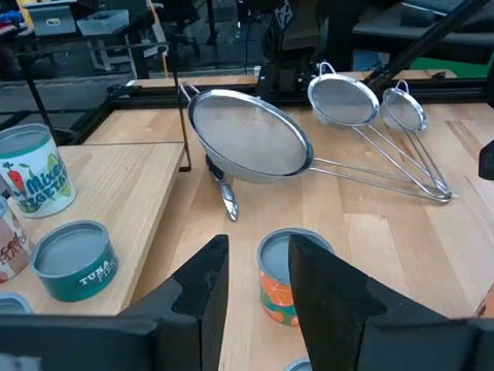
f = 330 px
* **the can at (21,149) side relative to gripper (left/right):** left
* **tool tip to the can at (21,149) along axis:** 22 centimeters
